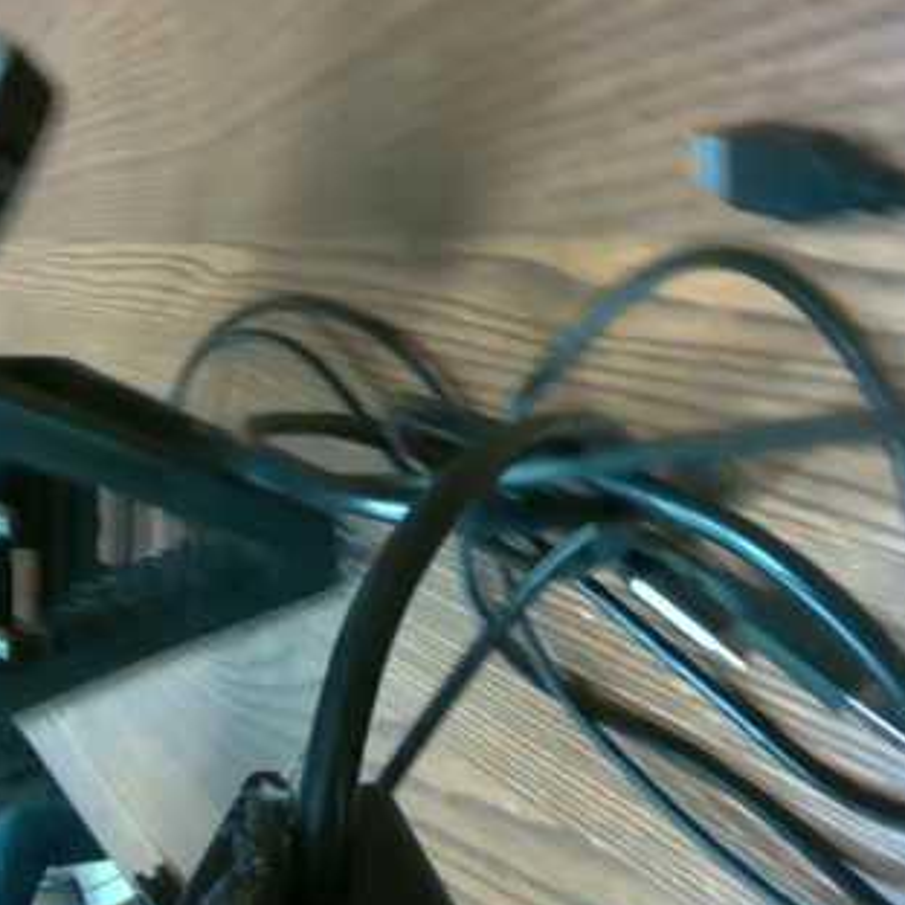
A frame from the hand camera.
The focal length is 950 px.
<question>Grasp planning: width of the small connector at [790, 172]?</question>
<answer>1.7 cm</answer>
